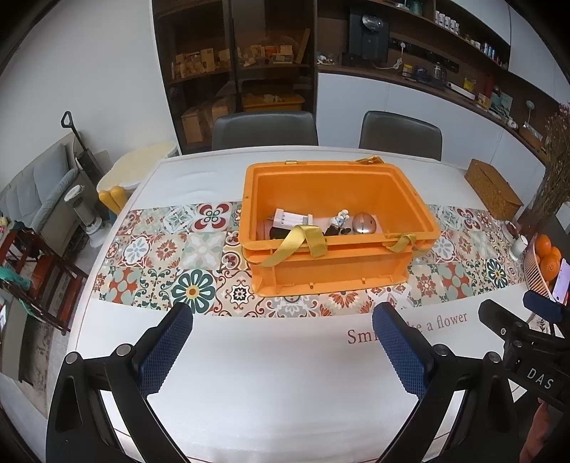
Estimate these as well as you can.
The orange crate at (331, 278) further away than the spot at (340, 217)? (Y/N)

N.

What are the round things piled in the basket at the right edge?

They look like oranges.

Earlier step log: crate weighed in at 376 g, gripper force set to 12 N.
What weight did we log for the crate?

376 g

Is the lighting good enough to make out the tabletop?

Yes, the scene is bright and evenly lit, so the tabletop is clear.

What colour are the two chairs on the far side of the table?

Both chairs are dark grey.

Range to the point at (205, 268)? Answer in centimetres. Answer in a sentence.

In camera coordinates, the point at (205, 268) has a depth of 41.4 centimeters.

